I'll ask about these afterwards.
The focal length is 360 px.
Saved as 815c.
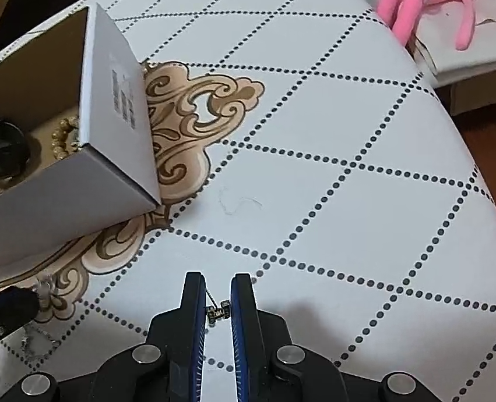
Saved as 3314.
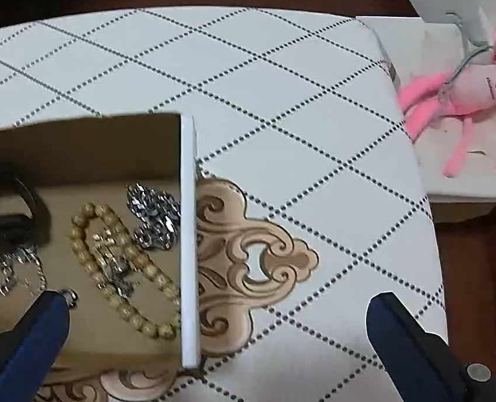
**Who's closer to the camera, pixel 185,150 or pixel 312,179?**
The nearer one is pixel 185,150.

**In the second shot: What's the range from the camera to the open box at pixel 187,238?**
Depth: 0.148 m.

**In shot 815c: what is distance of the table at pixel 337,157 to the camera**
Approximately 0.184 m.

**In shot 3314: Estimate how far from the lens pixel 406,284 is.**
Roughly 0.223 m from the viewpoint.

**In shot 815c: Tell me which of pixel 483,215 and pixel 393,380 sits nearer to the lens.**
Pixel 393,380 sits closer.

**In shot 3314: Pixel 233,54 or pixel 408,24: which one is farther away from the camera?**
Pixel 408,24 is more distant.

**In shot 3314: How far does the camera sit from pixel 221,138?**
It's roughly 0.249 m from the lens.

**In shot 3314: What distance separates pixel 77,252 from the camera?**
Around 0.202 m.

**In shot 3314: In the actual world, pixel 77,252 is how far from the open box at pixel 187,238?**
Roughly 0.097 m in a straight line.

